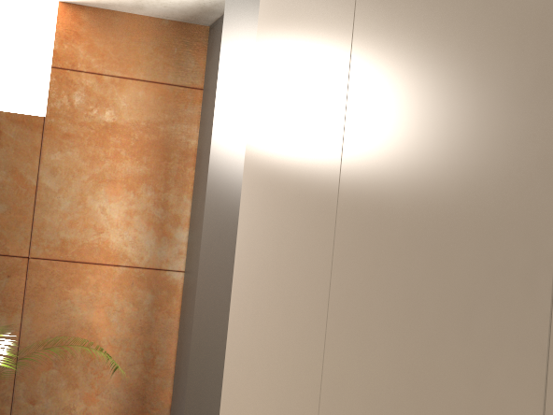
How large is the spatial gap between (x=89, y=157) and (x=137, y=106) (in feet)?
1.22

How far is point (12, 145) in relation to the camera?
4.05m

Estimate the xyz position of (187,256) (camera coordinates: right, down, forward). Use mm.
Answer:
(-466, 256, 4303)

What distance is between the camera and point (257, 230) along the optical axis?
8.42 ft

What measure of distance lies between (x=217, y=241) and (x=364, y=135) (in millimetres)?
1576

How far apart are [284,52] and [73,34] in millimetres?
2009

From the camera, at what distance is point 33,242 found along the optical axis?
4.07 m

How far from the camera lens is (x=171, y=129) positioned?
432cm

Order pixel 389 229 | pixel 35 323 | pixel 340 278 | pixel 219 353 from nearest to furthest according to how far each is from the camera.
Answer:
pixel 389 229 < pixel 340 278 < pixel 219 353 < pixel 35 323

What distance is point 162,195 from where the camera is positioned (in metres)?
4.30

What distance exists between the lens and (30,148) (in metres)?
4.08

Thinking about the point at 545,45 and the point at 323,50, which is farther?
the point at 323,50

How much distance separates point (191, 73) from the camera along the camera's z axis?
4360 mm

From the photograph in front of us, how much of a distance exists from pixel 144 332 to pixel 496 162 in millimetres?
3110

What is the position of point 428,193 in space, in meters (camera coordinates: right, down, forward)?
(0.29, -0.03, 1.62)

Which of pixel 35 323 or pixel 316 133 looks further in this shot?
pixel 35 323

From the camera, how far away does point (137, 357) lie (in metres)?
4.24

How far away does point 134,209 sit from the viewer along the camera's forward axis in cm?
425

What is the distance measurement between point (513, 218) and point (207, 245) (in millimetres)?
2213

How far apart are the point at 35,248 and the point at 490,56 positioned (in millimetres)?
3086

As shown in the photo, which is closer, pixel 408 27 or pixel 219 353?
pixel 408 27

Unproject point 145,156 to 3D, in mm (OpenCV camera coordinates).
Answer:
(-683, -265, 4270)

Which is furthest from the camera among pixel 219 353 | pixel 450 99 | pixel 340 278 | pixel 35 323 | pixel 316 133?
pixel 35 323
